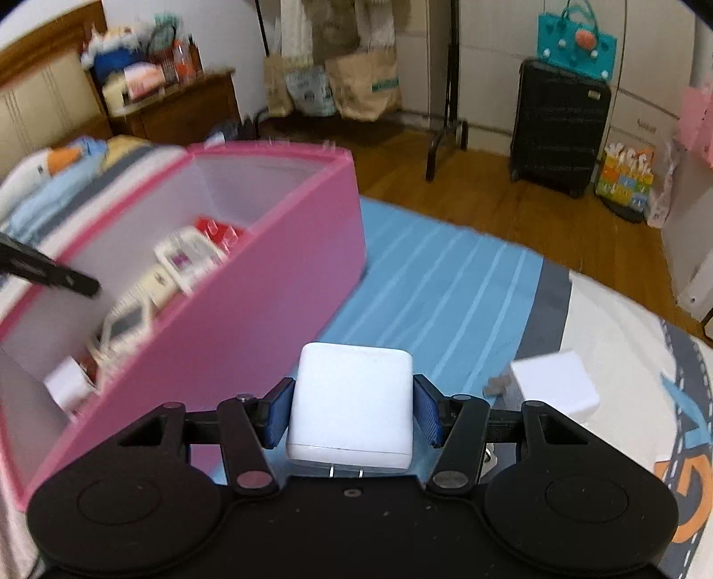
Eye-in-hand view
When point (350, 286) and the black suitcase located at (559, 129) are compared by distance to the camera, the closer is point (350, 286).
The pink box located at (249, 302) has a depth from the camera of 16.1 cm.
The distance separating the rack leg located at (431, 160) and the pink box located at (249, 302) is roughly 116.4 cm.
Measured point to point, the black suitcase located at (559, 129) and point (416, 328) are 120.4 cm apart.
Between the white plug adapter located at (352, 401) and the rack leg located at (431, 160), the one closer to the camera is the white plug adapter.
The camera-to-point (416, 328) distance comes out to 25.2 cm.
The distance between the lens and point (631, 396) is 18.7 cm.
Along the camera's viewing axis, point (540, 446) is 6.3 cm out.
